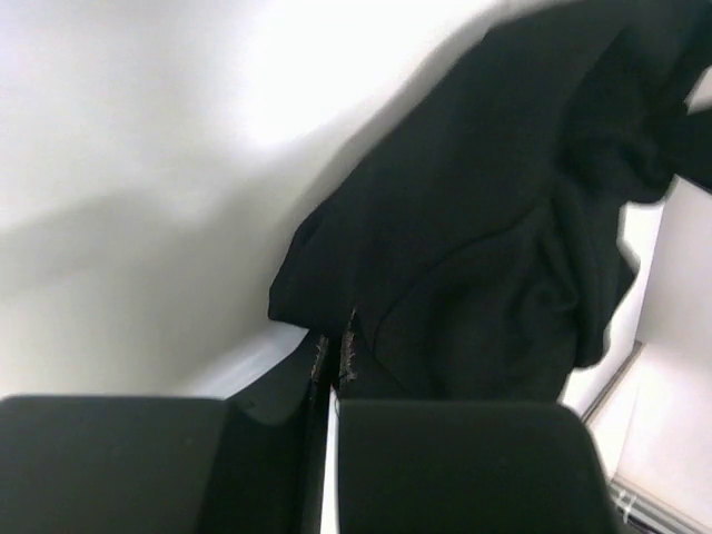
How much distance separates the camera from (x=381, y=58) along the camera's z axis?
0.484 feet

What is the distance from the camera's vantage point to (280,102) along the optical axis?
128mm

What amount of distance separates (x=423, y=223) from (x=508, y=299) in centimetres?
6.9

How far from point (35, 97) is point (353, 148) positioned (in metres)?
0.090

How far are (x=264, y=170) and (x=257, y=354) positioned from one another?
6.1cm

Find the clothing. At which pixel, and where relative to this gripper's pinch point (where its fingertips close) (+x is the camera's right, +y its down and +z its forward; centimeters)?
(501, 211), offset (7.0, -4.3, 4.2)

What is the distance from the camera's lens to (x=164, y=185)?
11.3cm

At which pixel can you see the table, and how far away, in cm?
(134, 134), 10.5 cm

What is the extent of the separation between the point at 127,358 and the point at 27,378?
2.2 cm

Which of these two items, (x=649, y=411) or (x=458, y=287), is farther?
(x=649, y=411)

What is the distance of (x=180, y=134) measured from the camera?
0.112 meters

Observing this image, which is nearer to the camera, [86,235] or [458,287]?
[86,235]

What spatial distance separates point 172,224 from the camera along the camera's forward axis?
0.385ft

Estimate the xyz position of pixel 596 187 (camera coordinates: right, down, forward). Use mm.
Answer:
(124, -43, 224)

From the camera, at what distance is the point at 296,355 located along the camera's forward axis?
10.4 cm

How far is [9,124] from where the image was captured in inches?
3.51

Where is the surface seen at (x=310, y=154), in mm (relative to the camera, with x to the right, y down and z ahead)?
(-14, -37, 140)

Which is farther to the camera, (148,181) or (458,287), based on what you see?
(458,287)

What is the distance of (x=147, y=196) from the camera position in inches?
4.37
